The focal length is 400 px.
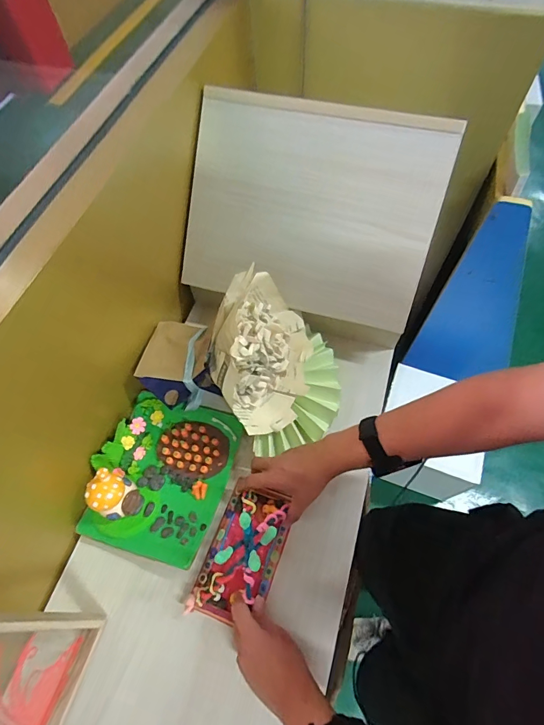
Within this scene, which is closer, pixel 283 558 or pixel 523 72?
pixel 283 558

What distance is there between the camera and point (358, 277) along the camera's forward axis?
652 millimetres

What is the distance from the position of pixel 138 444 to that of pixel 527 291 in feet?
5.92

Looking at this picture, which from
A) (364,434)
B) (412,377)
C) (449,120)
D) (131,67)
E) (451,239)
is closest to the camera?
(364,434)

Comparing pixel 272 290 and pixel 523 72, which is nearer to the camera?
pixel 272 290

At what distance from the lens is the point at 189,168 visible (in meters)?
0.66

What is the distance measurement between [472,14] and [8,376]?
0.90 m

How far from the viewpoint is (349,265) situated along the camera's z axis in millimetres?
651

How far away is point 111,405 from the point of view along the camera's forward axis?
659 millimetres

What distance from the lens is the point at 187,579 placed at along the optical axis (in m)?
0.58

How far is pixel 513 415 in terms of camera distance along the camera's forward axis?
15.19 inches

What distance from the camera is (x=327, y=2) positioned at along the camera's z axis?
2.223 feet

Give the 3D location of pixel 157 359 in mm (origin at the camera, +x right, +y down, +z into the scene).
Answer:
(-183, -6, 634)

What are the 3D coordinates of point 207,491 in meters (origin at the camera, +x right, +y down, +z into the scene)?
(-0.100, 0.201, 0.619)

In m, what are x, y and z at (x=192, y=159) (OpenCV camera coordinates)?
(-0.133, -0.340, 0.662)

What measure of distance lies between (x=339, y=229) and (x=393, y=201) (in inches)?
3.54

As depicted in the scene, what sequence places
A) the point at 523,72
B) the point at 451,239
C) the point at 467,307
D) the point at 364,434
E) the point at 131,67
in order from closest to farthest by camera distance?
the point at 364,434 → the point at 131,67 → the point at 523,72 → the point at 451,239 → the point at 467,307

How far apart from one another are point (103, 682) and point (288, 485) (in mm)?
366

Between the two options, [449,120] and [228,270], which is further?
[228,270]

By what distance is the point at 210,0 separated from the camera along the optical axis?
74.5 cm

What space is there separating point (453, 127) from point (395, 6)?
0.905ft

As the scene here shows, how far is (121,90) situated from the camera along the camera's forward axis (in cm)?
65.6

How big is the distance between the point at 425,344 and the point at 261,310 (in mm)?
776
